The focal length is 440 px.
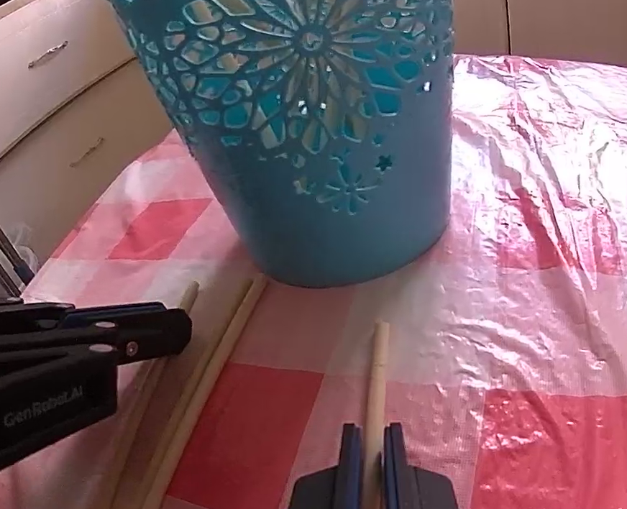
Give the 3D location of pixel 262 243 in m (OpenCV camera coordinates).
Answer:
(-0.021, -0.005, 0.178)

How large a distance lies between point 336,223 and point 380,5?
3.06 inches

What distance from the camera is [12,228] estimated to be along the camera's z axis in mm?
895

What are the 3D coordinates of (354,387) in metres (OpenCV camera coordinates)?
(0.013, 0.044, 0.141)

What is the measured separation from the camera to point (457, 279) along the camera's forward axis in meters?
0.166

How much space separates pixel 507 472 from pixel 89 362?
11.8cm

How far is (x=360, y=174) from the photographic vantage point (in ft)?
0.483

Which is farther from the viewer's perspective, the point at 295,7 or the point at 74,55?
the point at 74,55

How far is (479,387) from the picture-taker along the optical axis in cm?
12.8

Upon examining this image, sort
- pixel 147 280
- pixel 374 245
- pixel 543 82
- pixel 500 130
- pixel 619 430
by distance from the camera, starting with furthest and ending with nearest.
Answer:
pixel 543 82, pixel 500 130, pixel 147 280, pixel 374 245, pixel 619 430

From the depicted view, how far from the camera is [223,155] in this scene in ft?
0.484

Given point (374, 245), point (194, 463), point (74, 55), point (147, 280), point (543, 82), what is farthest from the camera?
point (74, 55)

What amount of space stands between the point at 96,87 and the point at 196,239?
4.039 ft

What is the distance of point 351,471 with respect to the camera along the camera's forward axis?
93 millimetres

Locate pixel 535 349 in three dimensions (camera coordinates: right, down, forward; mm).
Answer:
(74, 30, 132)

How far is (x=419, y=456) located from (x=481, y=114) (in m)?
0.229

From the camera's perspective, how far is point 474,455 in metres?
0.111

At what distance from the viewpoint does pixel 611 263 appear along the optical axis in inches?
5.89

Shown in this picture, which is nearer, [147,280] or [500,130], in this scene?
[147,280]

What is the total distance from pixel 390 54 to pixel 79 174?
1300mm

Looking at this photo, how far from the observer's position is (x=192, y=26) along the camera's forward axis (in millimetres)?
111

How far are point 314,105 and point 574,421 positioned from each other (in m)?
0.123

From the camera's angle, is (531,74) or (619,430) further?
(531,74)
